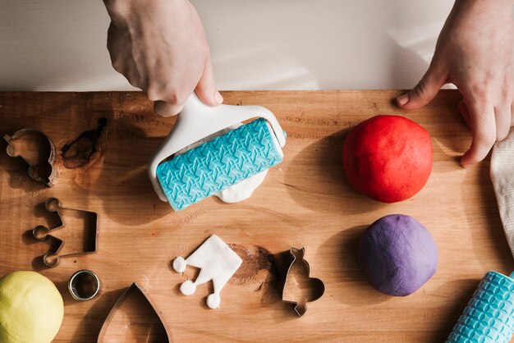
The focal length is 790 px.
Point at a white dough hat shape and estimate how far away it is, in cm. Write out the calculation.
Pixel: (209, 267)
Endpoints: (190, 294), (226, 244)
Span in the image = √((226 − 190)² + (294 − 244)²) = 62 px
True span ≈ 5.5 cm
Depth = focal length × true span ÷ span in the image = 790 × 5.5 ÷ 62 = 70.1 cm
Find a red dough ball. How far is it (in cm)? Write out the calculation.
Pixel: (387, 157)
Endpoints: (342, 157), (431, 159)
Span in the image = √((431 − 342)² + (159 − 157)²) = 89 px
True span ≈ 7.6 cm
Depth = focal length × true span ÷ span in the image = 790 × 7.6 ÷ 89 = 67.5 cm
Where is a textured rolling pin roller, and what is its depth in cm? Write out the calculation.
Pixel: (213, 153)
Endpoints: (151, 180), (277, 121)
Span in the image = √((277 − 151)² + (180 − 121)²) = 139 px
True span ≈ 11.7 cm
Depth = focal length × true span ÷ span in the image = 790 × 11.7 ÷ 139 = 66.5 cm
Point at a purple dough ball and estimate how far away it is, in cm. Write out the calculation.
Pixel: (397, 254)
Endpoints: (383, 217), (411, 293)
Span in the image = √((411 − 383)² + (293 − 217)²) = 81 px
True span ≈ 6.9 cm
Depth = focal length × true span ÷ span in the image = 790 × 6.9 ÷ 81 = 67.3 cm
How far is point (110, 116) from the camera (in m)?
0.70
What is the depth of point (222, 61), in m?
0.74
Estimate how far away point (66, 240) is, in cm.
70.1
